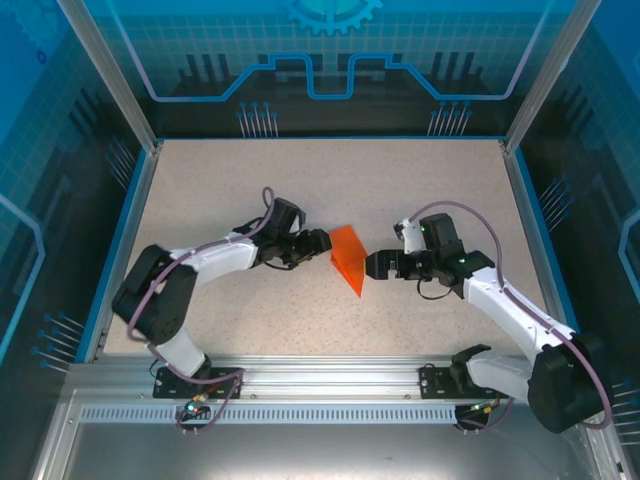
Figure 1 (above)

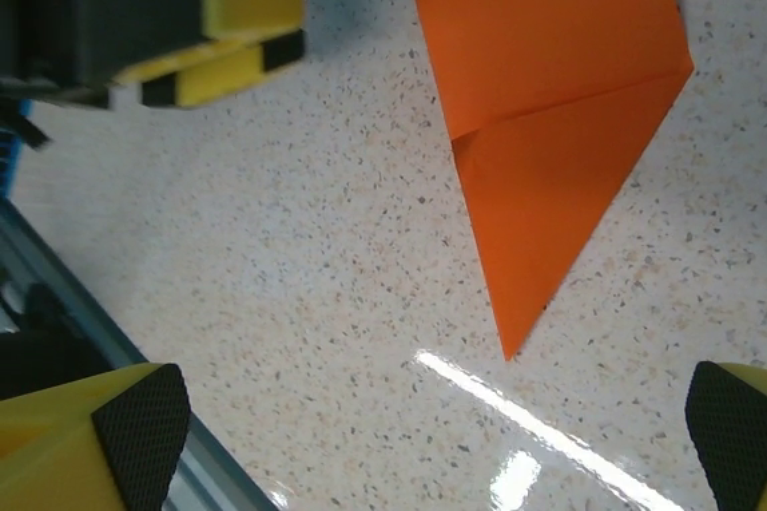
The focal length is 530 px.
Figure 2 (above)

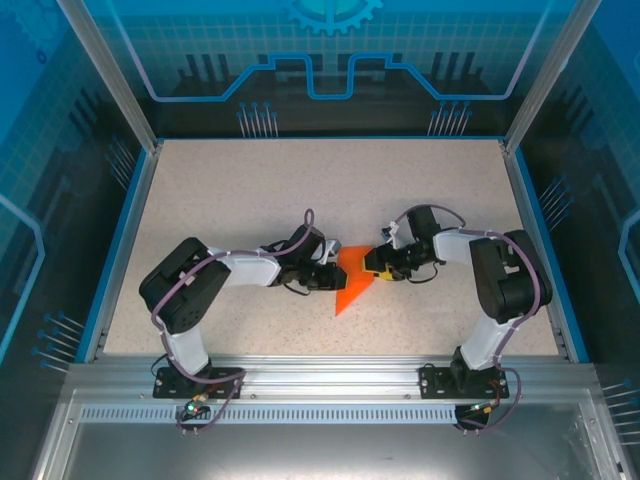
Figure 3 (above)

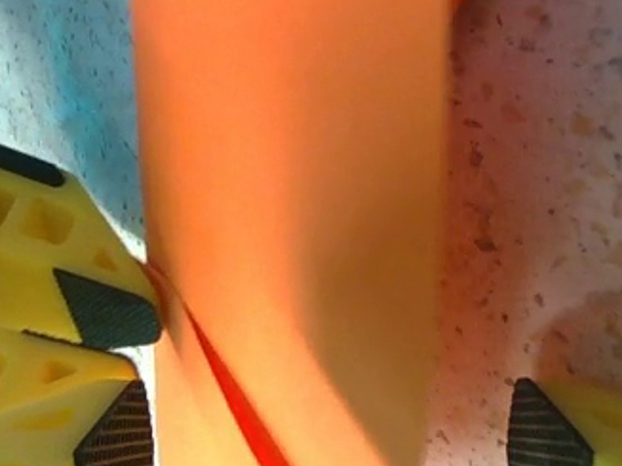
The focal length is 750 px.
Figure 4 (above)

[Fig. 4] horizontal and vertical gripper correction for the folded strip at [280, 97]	Left by 0.7 cm / up by 3.1 cm
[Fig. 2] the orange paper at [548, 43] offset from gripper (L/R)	Right by 4.4 cm
